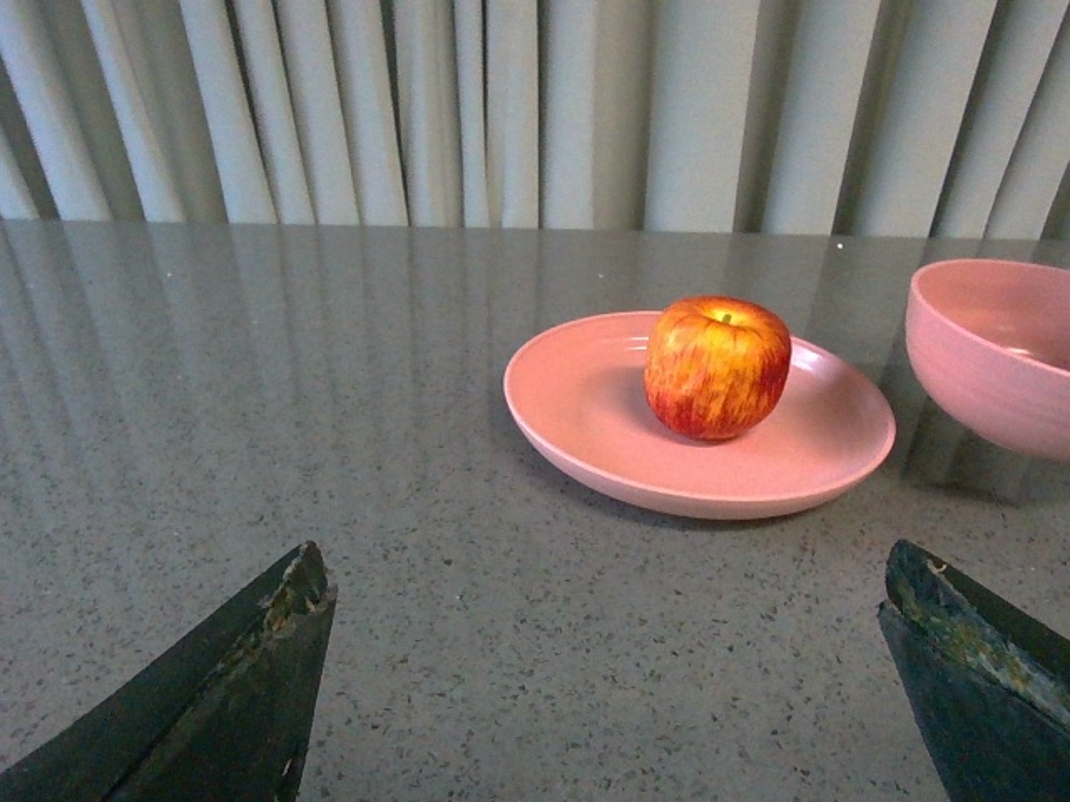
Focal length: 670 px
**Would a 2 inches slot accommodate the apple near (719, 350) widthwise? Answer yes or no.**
no

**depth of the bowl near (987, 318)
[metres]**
Around 0.371 metres.

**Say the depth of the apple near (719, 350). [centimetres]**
About 29.9 centimetres from the camera.

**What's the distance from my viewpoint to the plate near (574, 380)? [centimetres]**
Roughly 38.4 centimetres from the viewpoint.

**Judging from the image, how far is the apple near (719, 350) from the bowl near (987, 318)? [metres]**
Roughly 0.187 metres in a straight line.

